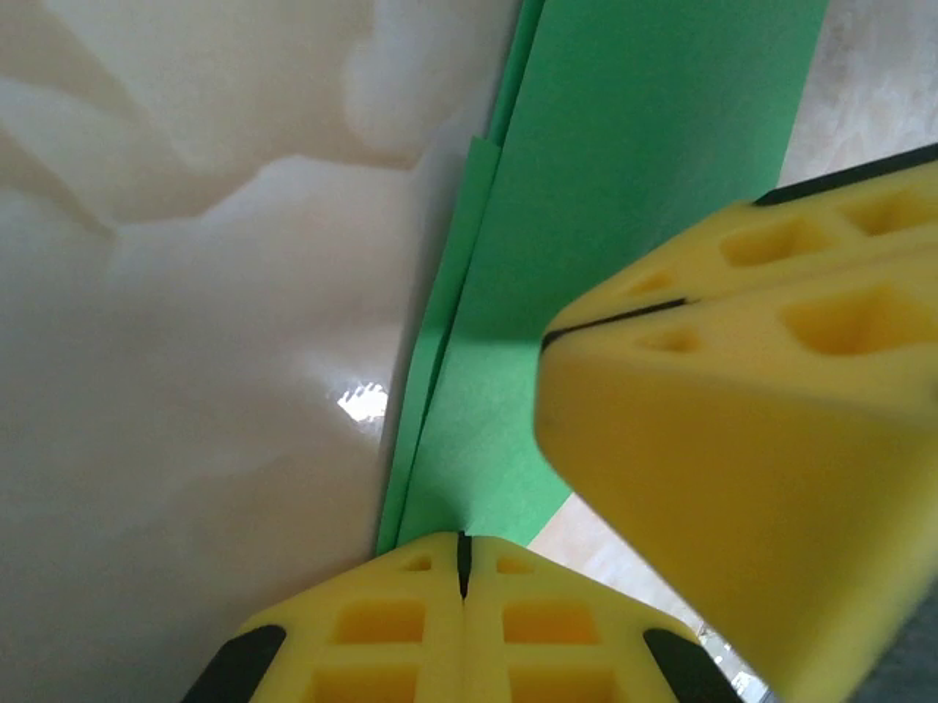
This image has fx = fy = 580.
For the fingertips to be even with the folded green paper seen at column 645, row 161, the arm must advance 4 centimeters.
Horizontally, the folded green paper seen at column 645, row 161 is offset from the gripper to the right.
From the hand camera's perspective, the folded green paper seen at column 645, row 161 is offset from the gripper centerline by 6 centimeters up.
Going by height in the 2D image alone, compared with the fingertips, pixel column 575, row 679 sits lower.
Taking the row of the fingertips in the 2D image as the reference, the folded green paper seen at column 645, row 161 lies above it.
